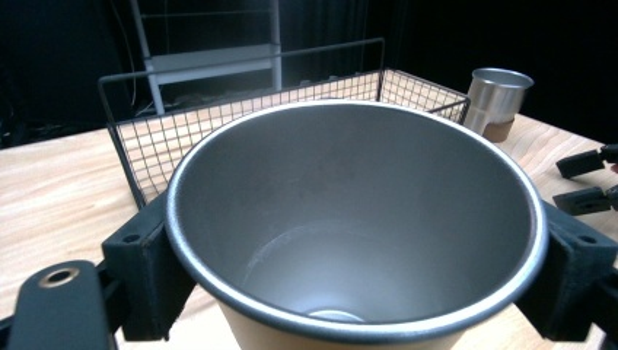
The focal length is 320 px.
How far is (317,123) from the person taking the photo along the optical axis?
0.106 meters

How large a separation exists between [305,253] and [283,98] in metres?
0.464

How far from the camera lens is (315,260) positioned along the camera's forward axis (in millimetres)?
135

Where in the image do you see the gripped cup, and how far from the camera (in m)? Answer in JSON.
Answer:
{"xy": [357, 239], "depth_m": 0.131}

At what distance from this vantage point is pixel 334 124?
108 mm

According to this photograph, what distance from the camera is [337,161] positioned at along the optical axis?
11.6cm

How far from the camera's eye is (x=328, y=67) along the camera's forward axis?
253.7 cm

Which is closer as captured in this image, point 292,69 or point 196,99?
point 196,99

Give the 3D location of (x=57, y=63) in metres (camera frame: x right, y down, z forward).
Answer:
(-1.144, -0.509, 1.426)

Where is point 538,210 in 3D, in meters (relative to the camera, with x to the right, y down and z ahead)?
(0.048, 0.007, 0.066)

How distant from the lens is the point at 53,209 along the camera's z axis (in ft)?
1.021

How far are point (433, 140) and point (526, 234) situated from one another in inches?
1.58

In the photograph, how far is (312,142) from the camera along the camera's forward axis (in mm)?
110

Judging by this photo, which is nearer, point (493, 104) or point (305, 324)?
point (305, 324)

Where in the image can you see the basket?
(145, 146)

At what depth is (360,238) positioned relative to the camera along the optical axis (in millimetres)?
130

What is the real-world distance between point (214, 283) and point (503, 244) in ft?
0.215

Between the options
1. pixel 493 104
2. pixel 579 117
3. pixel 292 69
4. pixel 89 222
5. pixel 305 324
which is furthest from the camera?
pixel 292 69

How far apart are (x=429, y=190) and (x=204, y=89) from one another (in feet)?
7.699
